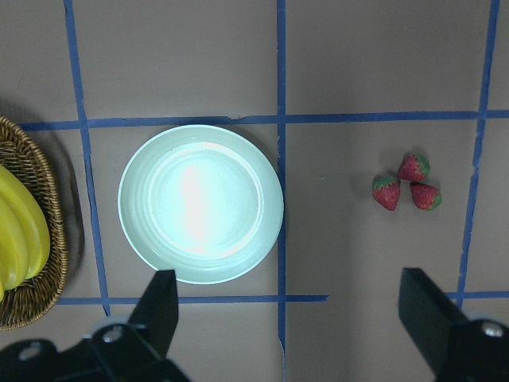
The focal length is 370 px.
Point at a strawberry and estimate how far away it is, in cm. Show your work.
Position in the image: (386, 187)
Endpoints: (386, 177), (386, 208)
Apparent span = 208 - 177 = 31 px
Actual span: about 3.6 cm
Distance = focal length * actual span / apparent span = 370 * 3.6 / 31 = 43.0 cm
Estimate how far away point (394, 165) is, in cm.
45.9
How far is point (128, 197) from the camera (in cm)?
45.2
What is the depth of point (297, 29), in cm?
42.1
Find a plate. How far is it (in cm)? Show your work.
Position in the image: (200, 195)
Endpoints: (125, 169), (276, 238)
Apparent span = sqrt((276 - 125)^2 + (238 - 169)^2) = 166 px
Actual span: about 19.9 cm
Distance = focal length * actual span / apparent span = 370 * 19.9 / 166 = 44.4 cm
